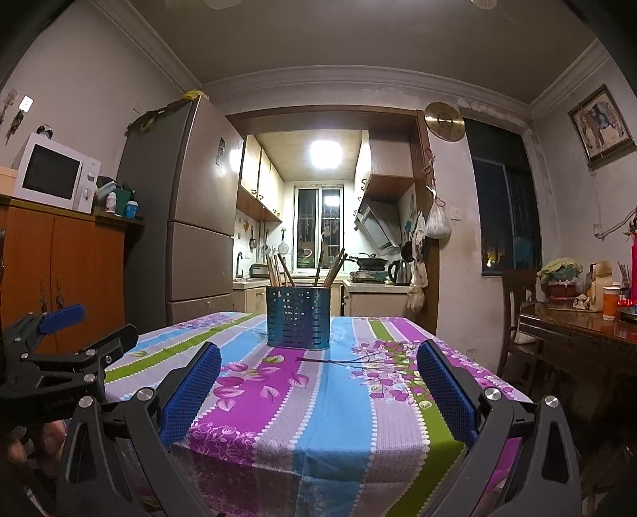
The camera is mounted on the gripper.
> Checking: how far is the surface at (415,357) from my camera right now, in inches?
17.4 inches
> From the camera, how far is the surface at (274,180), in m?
3.088 meters
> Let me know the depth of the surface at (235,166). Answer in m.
1.383 meters
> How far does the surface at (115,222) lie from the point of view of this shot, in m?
0.772 meters
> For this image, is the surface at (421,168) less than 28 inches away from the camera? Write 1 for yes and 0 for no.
0
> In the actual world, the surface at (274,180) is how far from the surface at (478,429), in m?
3.344 meters
